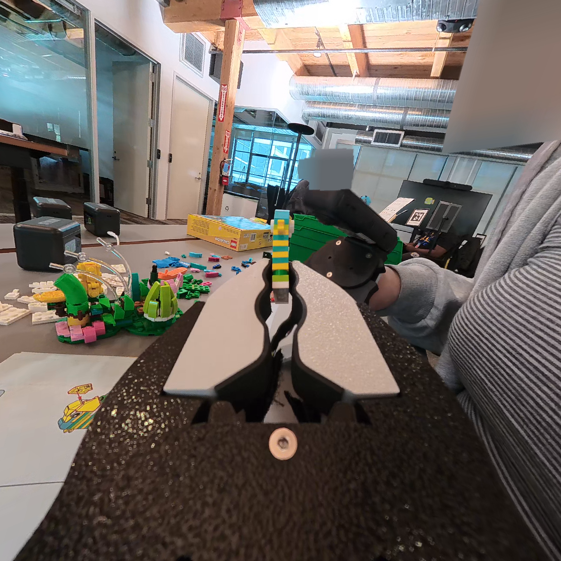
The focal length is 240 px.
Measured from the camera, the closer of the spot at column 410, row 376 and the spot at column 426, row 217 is the spot at column 410, row 376.
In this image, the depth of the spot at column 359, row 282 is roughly 8.6in.
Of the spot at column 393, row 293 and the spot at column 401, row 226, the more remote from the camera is the spot at column 401, row 226.
